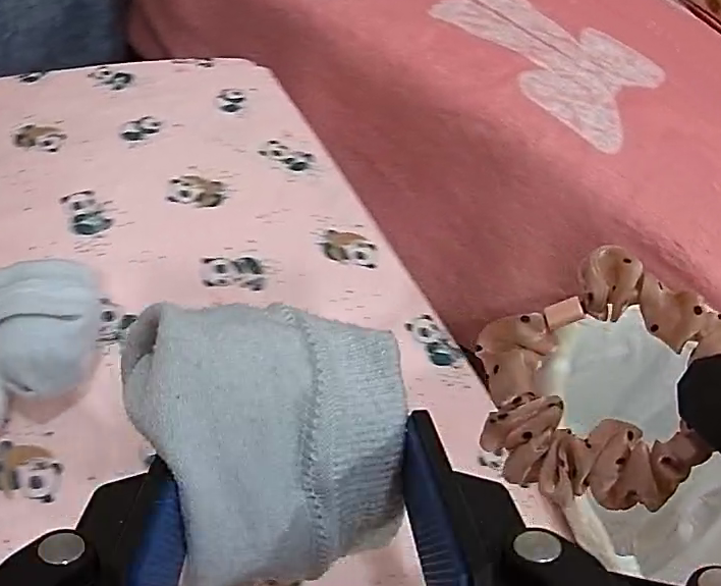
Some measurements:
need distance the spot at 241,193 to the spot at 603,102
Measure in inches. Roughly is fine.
About 14 inches.
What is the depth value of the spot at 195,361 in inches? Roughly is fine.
About 4 inches.
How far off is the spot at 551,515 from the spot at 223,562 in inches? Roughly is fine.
About 10 inches.
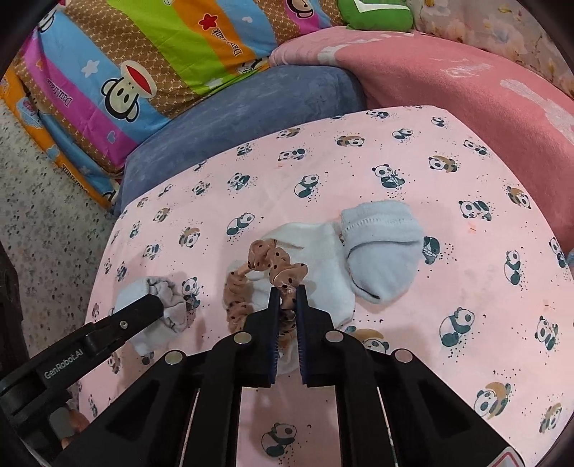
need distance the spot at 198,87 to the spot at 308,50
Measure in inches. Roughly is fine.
About 16 inches.
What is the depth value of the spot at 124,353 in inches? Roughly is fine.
About 7 inches.
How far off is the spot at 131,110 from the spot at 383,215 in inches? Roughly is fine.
About 32 inches.
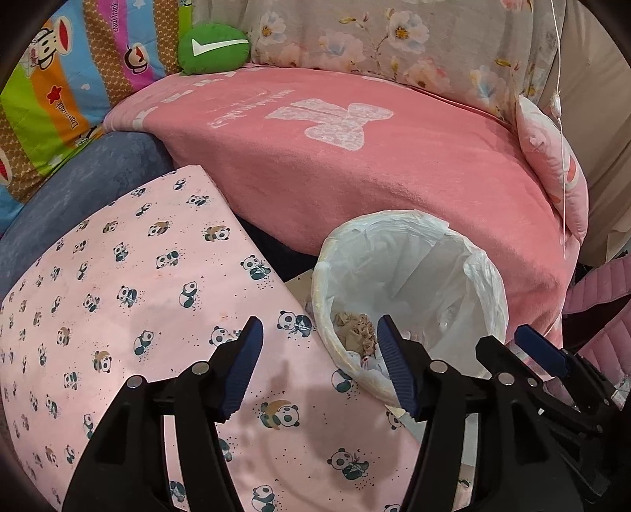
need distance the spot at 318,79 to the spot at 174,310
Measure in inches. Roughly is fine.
About 32 inches.
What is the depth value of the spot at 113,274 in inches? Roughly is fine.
About 9 inches.
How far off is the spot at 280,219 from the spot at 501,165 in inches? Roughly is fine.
About 20 inches.
